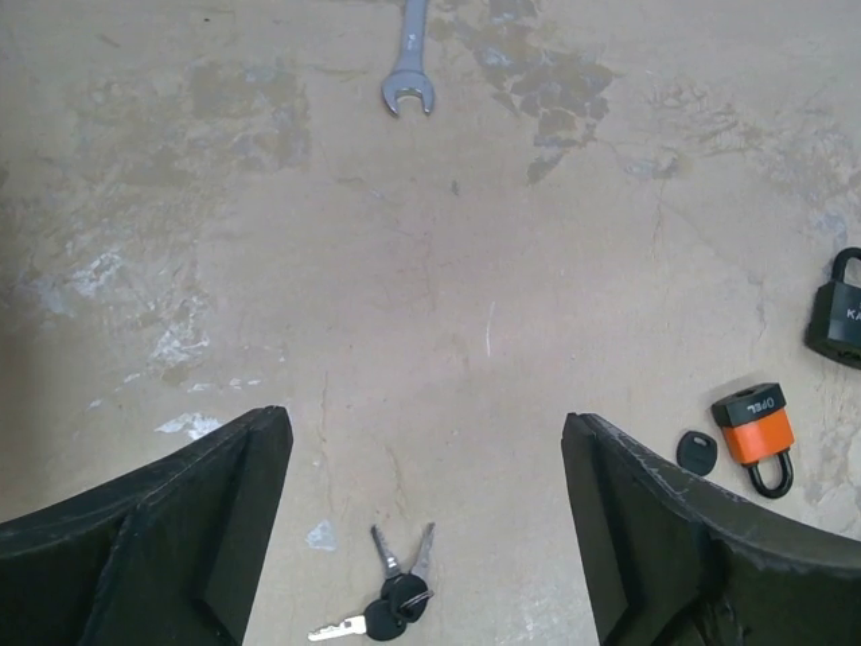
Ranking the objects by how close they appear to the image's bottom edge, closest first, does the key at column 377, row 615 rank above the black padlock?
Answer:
yes
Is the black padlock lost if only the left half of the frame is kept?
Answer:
yes
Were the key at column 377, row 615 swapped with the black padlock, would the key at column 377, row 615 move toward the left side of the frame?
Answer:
no
